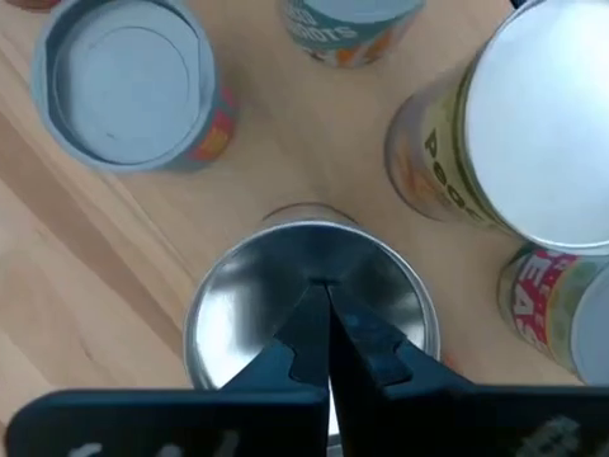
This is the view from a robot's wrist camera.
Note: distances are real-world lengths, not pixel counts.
The vector from pixel x=107, y=136 to pixel x=29, y=179 has a length of 5.4 in.
The estimated depth of pixel x=235, y=119 from the camera is 7.9 in.
In the real scene, pixel x=90, y=26 and pixel x=377, y=107 are separated by 5.1 in, point to point.
